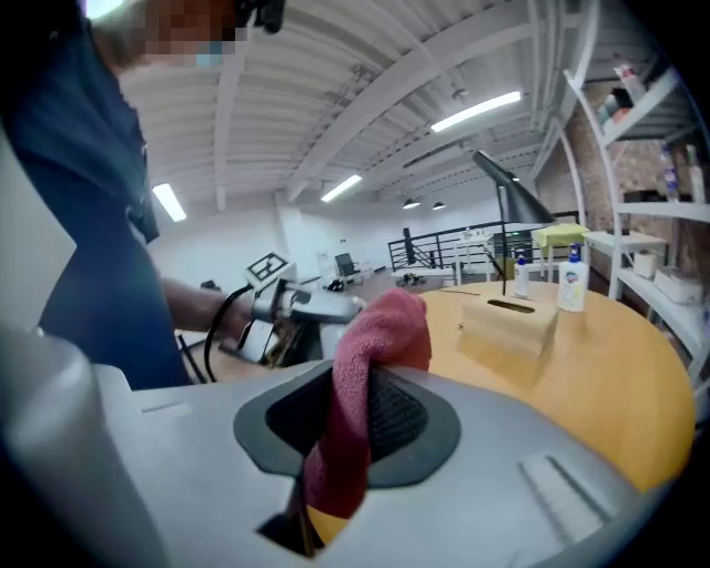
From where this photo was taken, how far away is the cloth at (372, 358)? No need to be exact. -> 0.09 meters
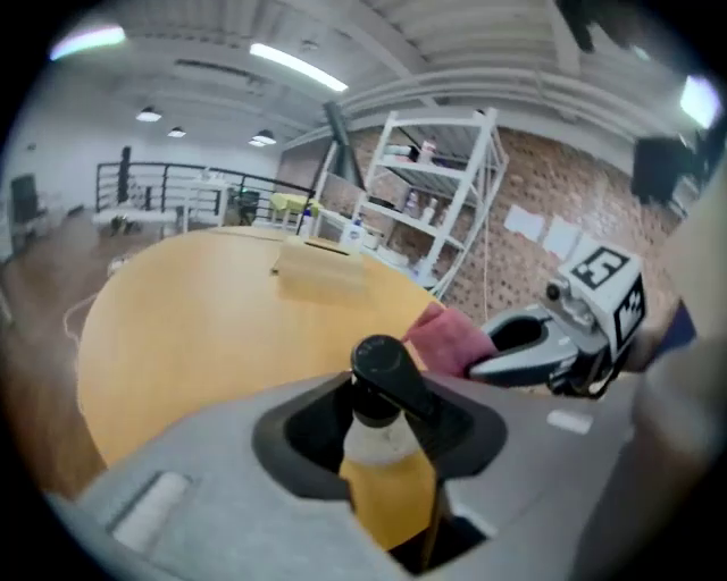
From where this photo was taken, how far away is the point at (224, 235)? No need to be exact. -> 0.47 meters
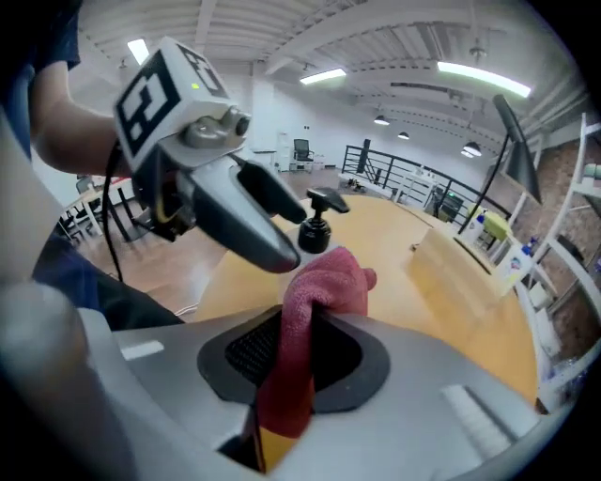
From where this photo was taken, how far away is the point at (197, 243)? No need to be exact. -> 1.41 meters
